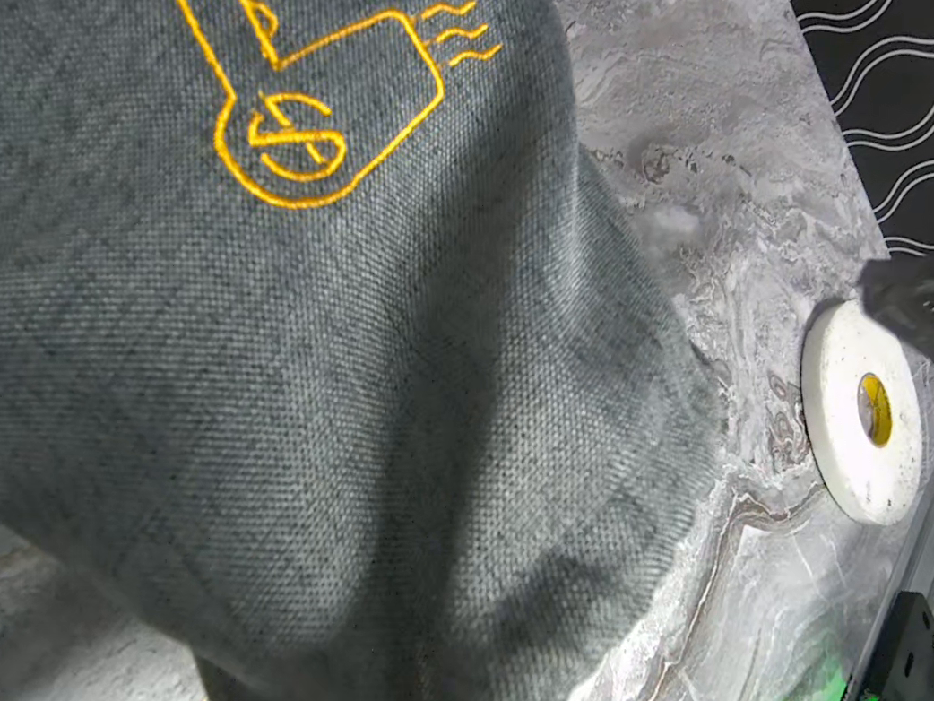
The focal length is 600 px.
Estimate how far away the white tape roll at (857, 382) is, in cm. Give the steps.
Real size ~ 12.1 cm
Edges: (845, 302), (880, 523)
Apparent size = sqrt((880 - 845)**2 + (523 - 302)**2) = 224 px
Depth = focal length * real size / apparent size = 600 * 12.1 / 224 = 32.4 cm
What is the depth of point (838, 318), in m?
0.35
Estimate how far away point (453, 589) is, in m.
0.11
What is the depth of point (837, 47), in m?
0.42
